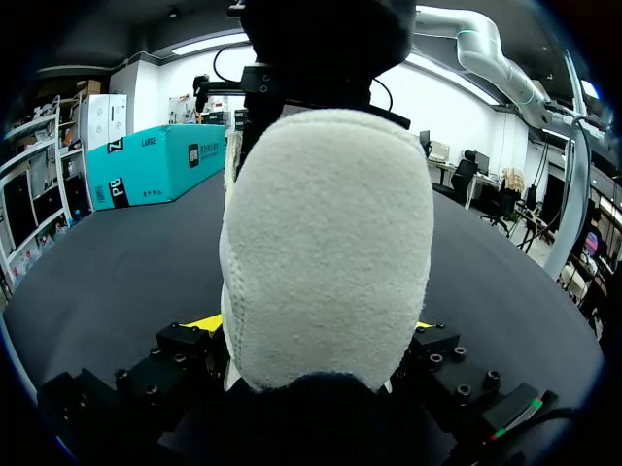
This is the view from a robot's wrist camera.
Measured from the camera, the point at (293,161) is 45 millimeters away.
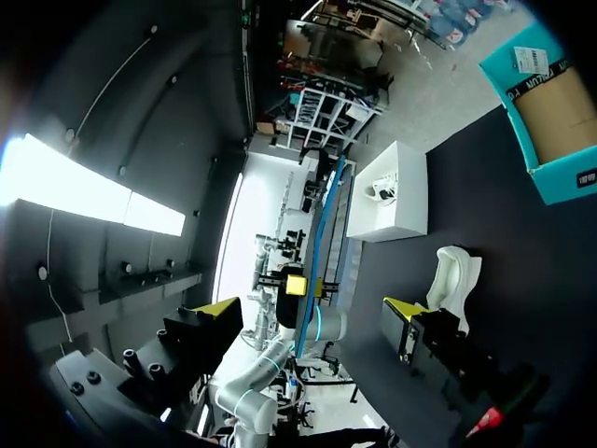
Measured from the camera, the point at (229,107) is 3331 millimeters away.
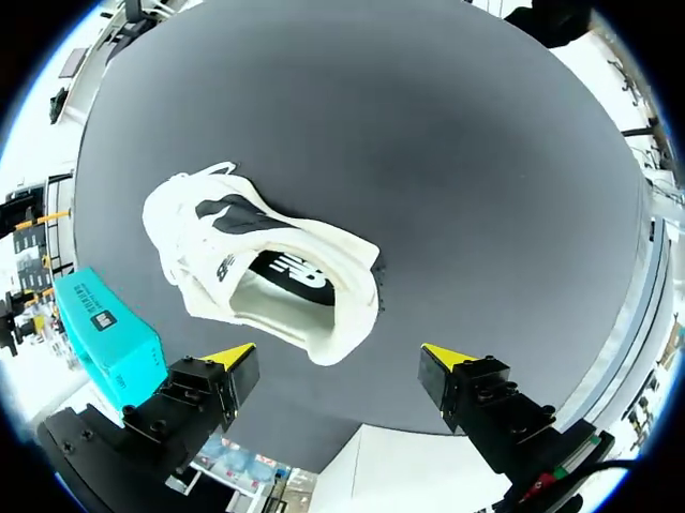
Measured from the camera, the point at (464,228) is 204 millimeters away.
